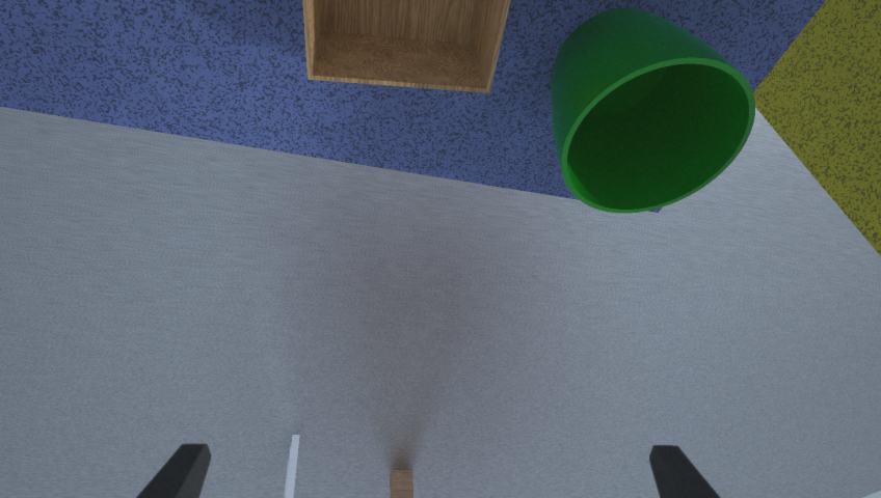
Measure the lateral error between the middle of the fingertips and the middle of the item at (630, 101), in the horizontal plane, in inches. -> around 8.5 inches
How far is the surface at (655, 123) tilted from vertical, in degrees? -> around 12 deg
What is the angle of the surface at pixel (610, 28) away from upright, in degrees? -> around 11 deg
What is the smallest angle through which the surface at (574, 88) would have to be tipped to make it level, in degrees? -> around 84 deg
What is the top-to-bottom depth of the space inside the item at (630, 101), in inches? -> around 4.4 inches
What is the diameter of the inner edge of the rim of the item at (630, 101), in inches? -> around 5.2 inches
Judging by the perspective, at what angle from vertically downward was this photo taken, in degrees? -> around 48 deg
